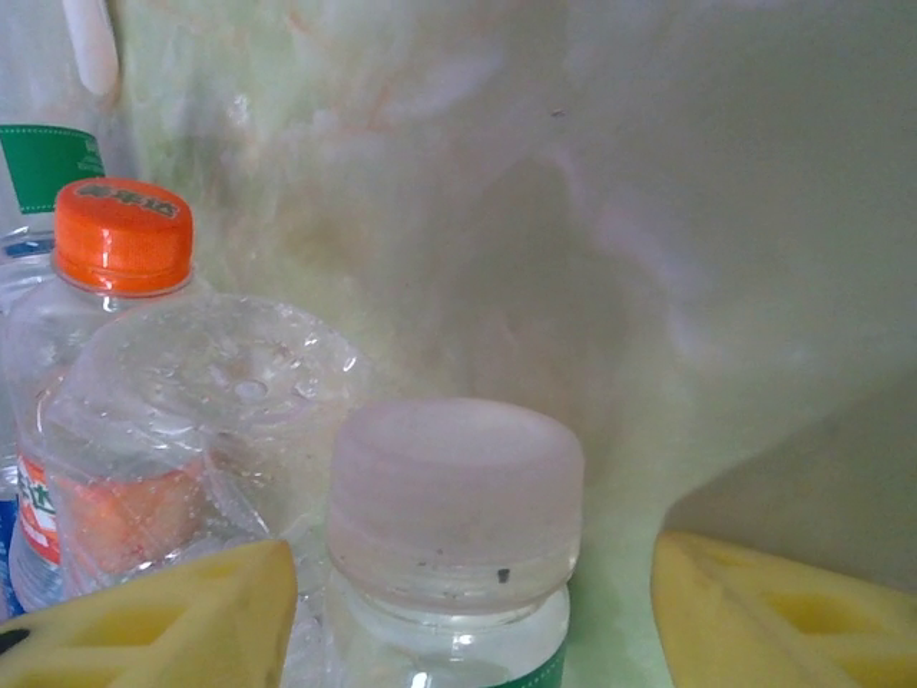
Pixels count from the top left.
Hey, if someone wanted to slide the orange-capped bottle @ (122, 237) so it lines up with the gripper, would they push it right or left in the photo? right
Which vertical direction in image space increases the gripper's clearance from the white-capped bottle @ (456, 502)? down
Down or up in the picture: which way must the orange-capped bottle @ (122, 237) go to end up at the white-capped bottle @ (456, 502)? down
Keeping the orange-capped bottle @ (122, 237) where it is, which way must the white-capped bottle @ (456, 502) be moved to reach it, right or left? left
